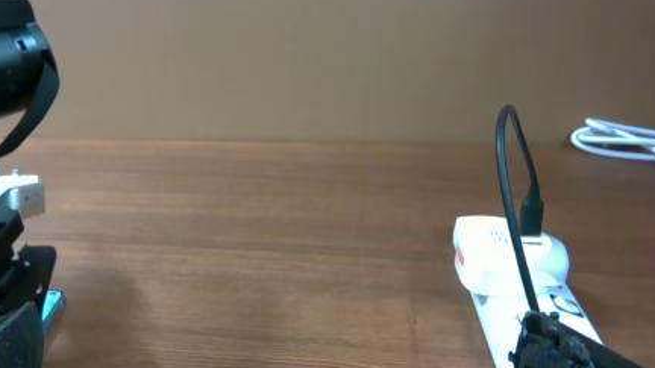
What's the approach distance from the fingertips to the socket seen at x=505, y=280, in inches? 7.6
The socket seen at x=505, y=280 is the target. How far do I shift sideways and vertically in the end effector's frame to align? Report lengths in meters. 0.149 to the right, 0.142 down
